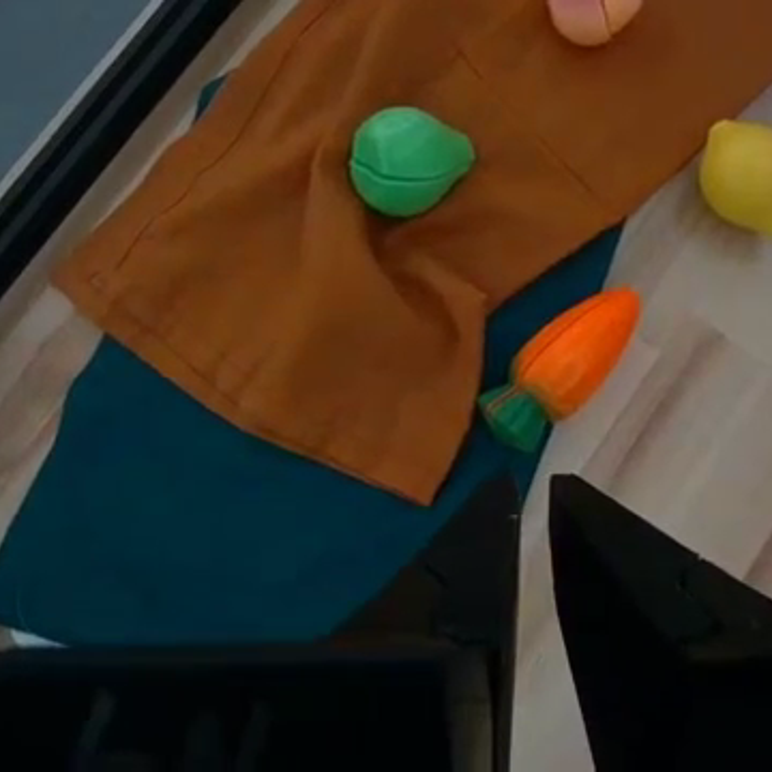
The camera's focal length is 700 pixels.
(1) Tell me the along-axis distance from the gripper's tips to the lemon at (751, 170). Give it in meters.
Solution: 0.245
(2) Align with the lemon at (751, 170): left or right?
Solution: right
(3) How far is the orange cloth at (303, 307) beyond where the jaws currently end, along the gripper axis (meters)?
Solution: 0.226
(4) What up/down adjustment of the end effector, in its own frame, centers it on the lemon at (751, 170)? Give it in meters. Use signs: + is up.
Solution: 0.043
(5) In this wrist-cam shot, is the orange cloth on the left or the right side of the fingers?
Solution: left
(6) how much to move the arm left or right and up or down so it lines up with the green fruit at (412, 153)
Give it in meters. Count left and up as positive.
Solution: [0.038, 0.050]
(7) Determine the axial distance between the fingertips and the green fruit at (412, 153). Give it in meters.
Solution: 0.241
